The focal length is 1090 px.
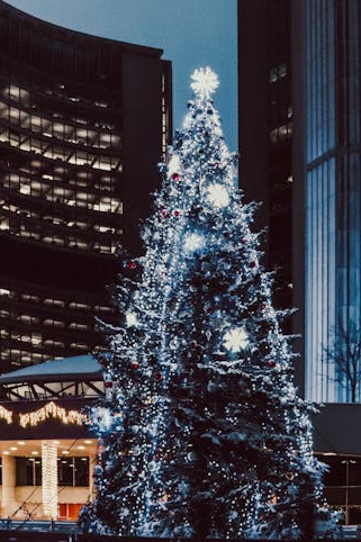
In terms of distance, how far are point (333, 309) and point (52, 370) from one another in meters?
17.9

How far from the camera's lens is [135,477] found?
28.2 m

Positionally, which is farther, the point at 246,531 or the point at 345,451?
the point at 345,451

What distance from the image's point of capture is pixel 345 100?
225 ft

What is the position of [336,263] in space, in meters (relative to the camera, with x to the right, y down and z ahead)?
(9.59, -0.45, 66.85)

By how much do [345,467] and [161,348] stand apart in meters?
24.0

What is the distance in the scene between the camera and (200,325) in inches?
1084

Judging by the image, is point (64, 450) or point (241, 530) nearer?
point (241, 530)

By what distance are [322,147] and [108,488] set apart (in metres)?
45.1

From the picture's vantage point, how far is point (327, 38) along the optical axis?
70.7 meters

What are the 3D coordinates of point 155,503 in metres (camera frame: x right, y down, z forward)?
(-0.62, 5.81, 27.58)

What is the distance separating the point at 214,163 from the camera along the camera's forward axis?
28428 mm

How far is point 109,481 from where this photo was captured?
2864 cm

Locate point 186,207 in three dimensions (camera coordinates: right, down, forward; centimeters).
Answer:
(15, -165, 2824)

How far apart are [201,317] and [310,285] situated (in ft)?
141

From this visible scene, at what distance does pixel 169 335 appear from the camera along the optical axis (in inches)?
1095

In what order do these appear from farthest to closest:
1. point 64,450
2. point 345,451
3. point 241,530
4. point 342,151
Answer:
point 342,151 → point 64,450 → point 345,451 → point 241,530

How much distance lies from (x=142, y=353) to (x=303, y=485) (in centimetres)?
531

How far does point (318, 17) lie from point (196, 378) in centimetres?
4917

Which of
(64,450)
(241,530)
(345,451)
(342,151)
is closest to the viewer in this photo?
(241,530)

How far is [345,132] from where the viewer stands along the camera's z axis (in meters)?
68.2

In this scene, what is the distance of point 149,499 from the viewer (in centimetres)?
2769

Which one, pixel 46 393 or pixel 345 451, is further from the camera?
pixel 46 393
